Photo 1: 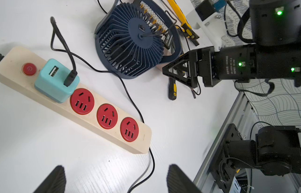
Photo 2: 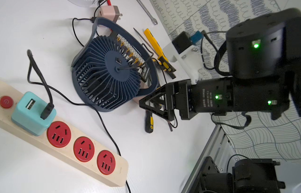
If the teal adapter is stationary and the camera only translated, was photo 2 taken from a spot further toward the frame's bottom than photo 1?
No

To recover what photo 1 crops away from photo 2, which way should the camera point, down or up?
Up

